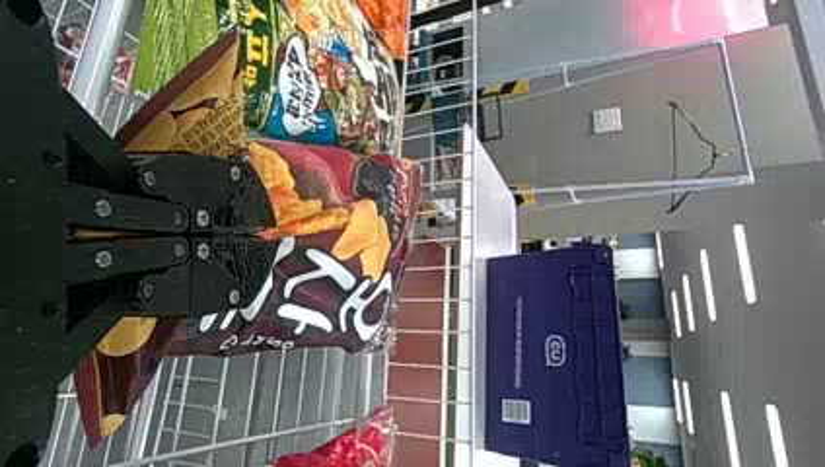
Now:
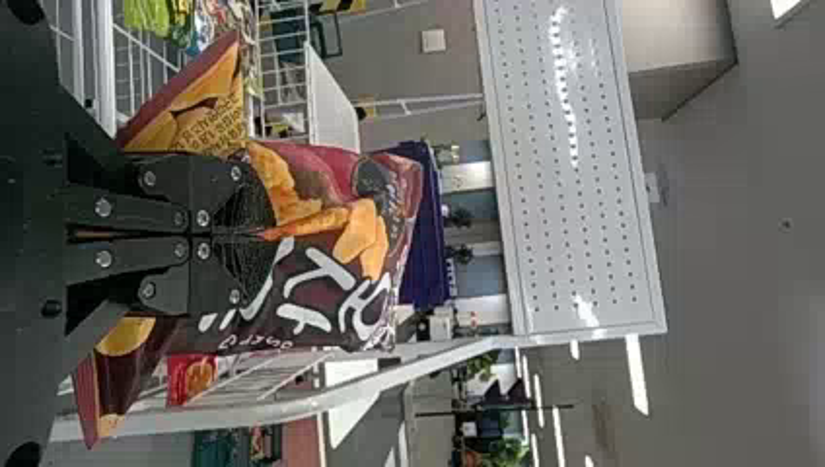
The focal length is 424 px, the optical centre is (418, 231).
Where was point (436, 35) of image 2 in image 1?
[611, 114]
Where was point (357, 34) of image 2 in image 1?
[521, 117]
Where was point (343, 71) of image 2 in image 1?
[502, 154]
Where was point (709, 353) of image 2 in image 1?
out of view
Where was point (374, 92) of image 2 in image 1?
[536, 178]
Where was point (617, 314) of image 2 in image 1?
out of view
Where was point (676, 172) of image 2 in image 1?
out of view
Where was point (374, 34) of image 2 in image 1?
[539, 115]
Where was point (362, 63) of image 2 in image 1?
[524, 146]
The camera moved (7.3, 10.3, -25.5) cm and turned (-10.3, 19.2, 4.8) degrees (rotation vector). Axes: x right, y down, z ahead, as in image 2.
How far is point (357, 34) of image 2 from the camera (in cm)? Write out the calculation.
Match in image 1: (521, 117)
Lens distortion: small
Corrected for the turn = (521, 117) rotated by (10.3, -19.2, -4.8) degrees = (365, 30)
Disparity in x = 365 - 357 = 8 px, too small to triangulate
Depth ≈ 240.4 cm
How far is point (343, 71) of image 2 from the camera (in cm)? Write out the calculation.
Match in image 1: (502, 154)
Lens distortion: small
Corrected for the turn = (502, 154) rotated by (10.3, -19.2, -4.8) degrees = (348, 71)
Disparity in x = 348 - 343 = 5 px, too small to triangulate
Depth ≈ 241.5 cm
